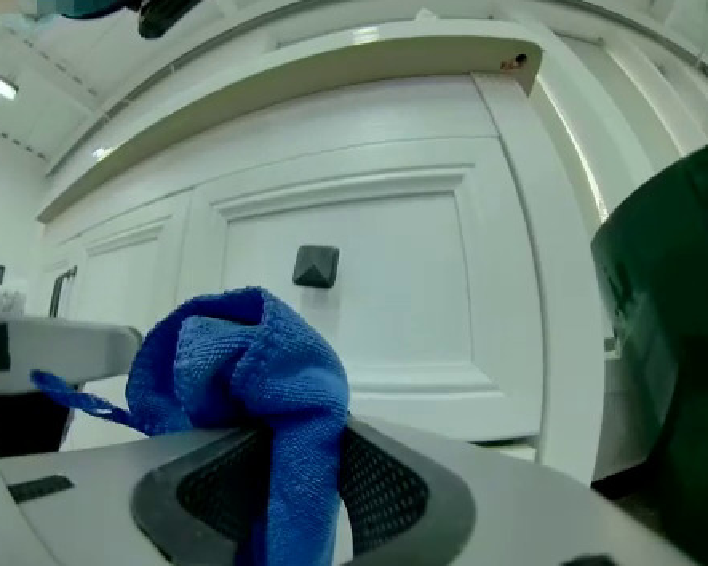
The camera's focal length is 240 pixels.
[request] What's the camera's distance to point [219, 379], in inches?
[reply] 2.7 in
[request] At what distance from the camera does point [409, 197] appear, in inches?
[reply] 7.3 in
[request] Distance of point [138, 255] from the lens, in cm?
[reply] 22.1 cm
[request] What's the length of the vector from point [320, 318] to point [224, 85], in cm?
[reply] 27.7 cm
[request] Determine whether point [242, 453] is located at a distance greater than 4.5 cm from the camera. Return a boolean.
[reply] true
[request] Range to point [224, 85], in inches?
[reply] 8.0 in
